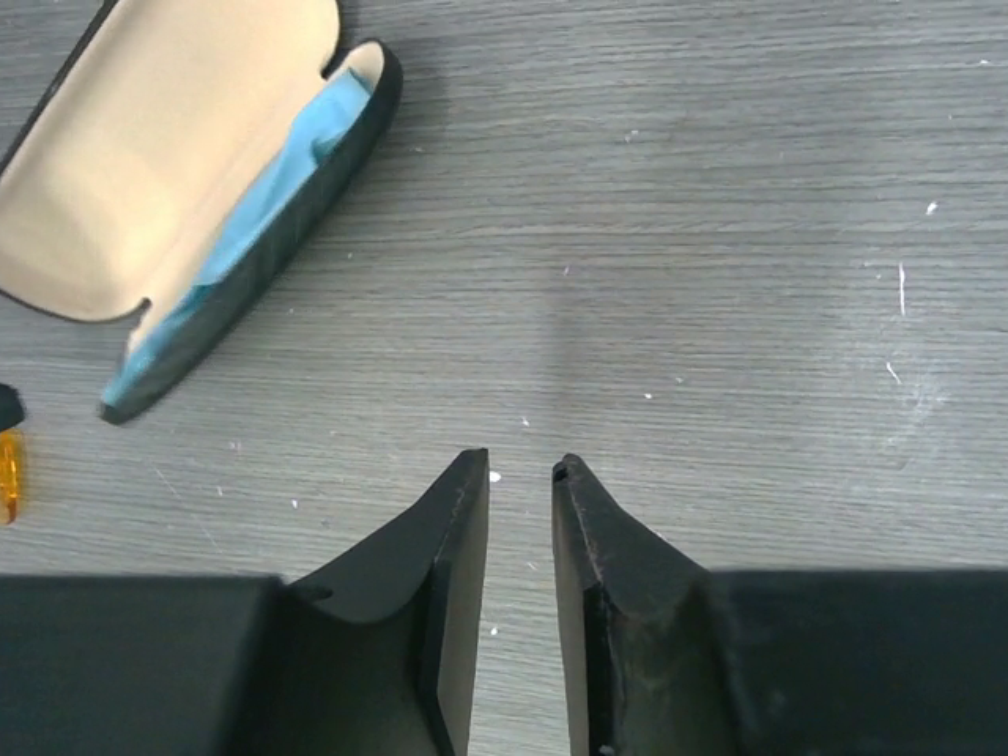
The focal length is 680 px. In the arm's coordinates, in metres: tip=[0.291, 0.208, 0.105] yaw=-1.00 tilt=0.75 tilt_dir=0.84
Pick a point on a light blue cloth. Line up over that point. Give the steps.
Light blue cloth: at (322, 125)
Where the gripper would land: (583, 395)
Offset right in the picture ≈ -0.070 m
Offset up in the picture ≈ 0.085 m
Picture right, in the arm's axes = (cos(yaw), sin(yaw)) = (cos(-1.00), sin(-1.00)) = (0.540, -0.841)
Picture up, in the arm's axes = (-sin(yaw), cos(yaw)) = (0.841, 0.540)
Move = offset right * picture right + offset up * picture up = -0.070 * (0.540, -0.841) + 0.085 * (0.841, 0.540) = (0.034, 0.105) m
Target = tip + move = (0.291, 0.208) + (0.034, 0.105) = (0.325, 0.313) m
Distance to move = sqrt(0.034^2 + 0.105^2) = 0.110 m
Lined up before the move (within 0.02 m)? 0.110 >= 0.02, so no
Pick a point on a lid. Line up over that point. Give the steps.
Lid: at (191, 77)
Where the gripper would land: (583, 395)
Offset right in the picture ≈ -0.135 m
Offset up in the picture ≈ 0.109 m
Picture right, in the arm's axes = (cos(yaw), sin(yaw)) = (cos(-1.00), sin(-1.00)) = (0.540, -0.841)
Picture up, in the arm's axes = (-sin(yaw), cos(yaw)) = (0.841, 0.540)
Move = offset right * picture right + offset up * picture up = -0.135 * (0.540, -0.841) + 0.109 * (0.841, 0.540) = (0.019, 0.172) m
Target = tip + move = (0.291, 0.208) + (0.019, 0.172) = (0.310, 0.380) m
Distance to move = sqrt(0.019^2 + 0.172^2) = 0.173 m
Lined up before the move (within 0.02 m)? 0.173 >= 0.02, so no
